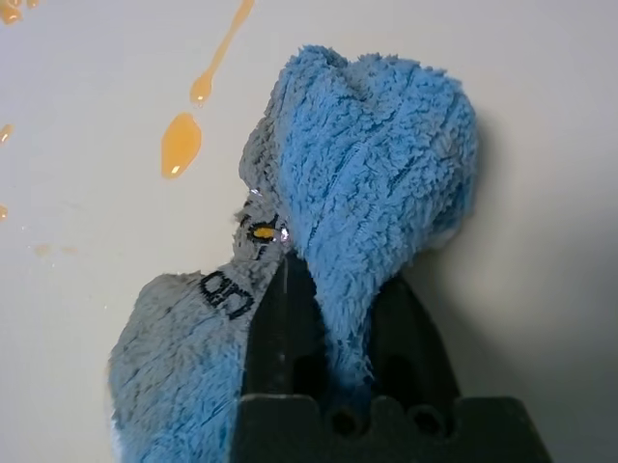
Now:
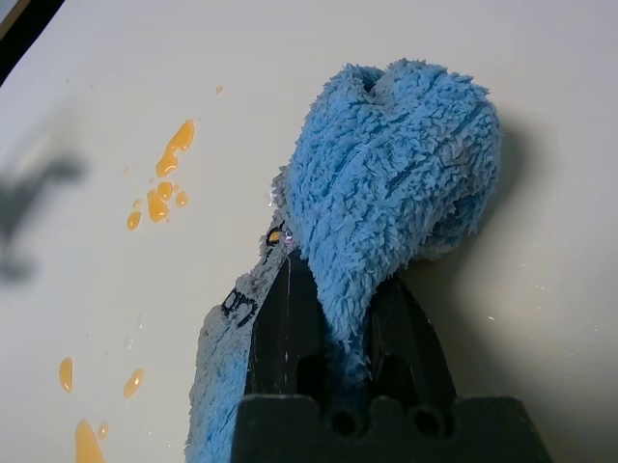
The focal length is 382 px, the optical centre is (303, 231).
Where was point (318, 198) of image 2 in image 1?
moved
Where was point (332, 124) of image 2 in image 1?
moved
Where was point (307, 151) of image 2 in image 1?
moved
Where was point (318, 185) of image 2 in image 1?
moved
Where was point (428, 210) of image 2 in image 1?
moved
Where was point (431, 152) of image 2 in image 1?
moved
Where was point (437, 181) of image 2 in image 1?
moved
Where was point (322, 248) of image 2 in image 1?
moved
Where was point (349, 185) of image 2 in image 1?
moved
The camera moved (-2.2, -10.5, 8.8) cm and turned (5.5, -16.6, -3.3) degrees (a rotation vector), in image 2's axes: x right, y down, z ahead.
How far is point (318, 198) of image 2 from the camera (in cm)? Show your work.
In image 1: it moved, so can't triangulate
Depth by eye ≈ 9.8 cm
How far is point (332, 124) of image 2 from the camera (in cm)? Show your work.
In image 1: it moved, so can't triangulate
Depth by eye ≈ 9.9 cm
